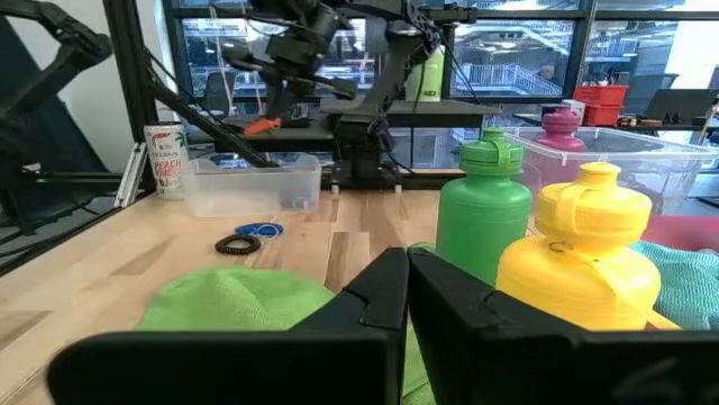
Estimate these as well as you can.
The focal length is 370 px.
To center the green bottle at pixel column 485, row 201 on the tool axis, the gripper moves 0.087m to the right and 0.044m down.
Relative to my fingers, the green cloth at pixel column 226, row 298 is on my left.
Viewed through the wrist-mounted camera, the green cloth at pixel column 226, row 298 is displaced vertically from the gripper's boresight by 0.115m down.
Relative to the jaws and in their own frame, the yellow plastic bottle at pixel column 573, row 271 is 0.090m to the right, 0.035m down and 0.055m forward.
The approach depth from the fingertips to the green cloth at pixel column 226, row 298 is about 0.148m.
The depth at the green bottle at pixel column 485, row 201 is 0.286m.
